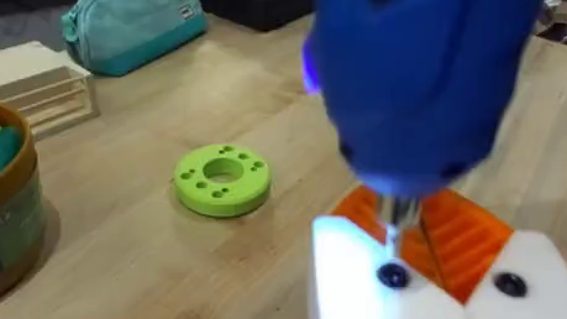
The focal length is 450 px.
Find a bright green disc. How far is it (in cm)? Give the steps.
Pixel: (220, 174)
Edges: (174, 181), (269, 181)
Span in the image = 269 − 174 = 95 px
Physical span ≈ 8.5 cm
Depth = focal length × physical span / span in the image = 450 × 8.5 / 95 = 40.3 cm
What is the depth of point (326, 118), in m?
0.55
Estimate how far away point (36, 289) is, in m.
0.32
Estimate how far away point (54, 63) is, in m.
0.48
